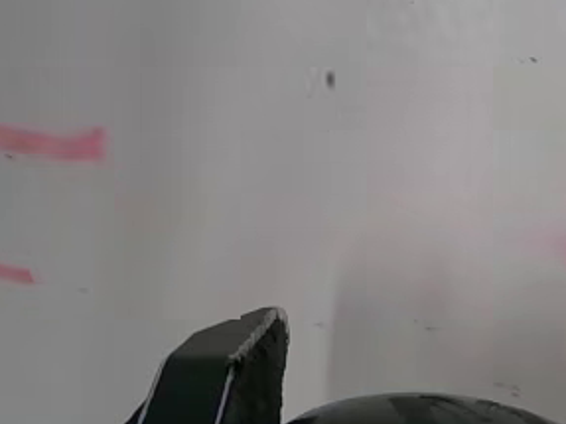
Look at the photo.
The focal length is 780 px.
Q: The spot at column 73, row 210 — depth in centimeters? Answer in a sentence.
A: The distance between the lens and the spot at column 73, row 210 is 13.5 centimeters.
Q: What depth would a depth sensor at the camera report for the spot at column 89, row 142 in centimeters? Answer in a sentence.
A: The camera sees the spot at column 89, row 142 at a depth of 13.6 centimeters.
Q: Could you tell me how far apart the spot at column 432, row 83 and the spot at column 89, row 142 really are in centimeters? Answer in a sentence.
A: The spot at column 432, row 83 and the spot at column 89, row 142 are 5.9 centimeters apart.
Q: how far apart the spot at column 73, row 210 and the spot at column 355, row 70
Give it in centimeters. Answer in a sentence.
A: The straight-line distance between the spot at column 73, row 210 and the spot at column 355, row 70 is 5.3 centimeters.
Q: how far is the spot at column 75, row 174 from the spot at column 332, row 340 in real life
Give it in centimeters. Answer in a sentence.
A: The spot at column 75, row 174 lies at a distance from the spot at column 332, row 340 of about 5.1 centimeters.
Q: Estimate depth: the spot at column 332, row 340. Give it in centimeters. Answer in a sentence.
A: Along the camera's viewing axis, the spot at column 332, row 340 is 12.7 centimeters out.
